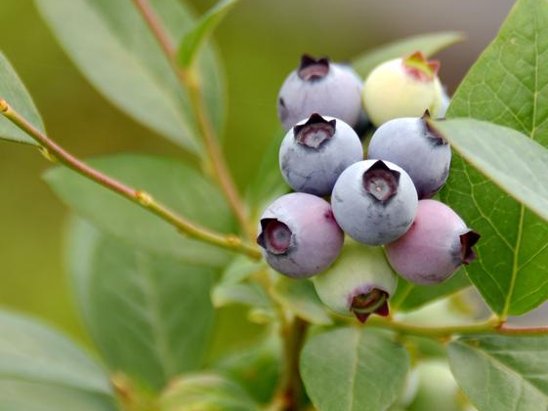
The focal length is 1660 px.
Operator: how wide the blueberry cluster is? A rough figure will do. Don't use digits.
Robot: thirty-eight millimetres
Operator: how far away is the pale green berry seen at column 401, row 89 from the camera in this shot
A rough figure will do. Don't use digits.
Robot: two hundred sixty-three millimetres
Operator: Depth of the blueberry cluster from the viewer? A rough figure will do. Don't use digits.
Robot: two hundred forty-one millimetres
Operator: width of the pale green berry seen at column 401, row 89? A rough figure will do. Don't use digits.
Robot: twelve millimetres
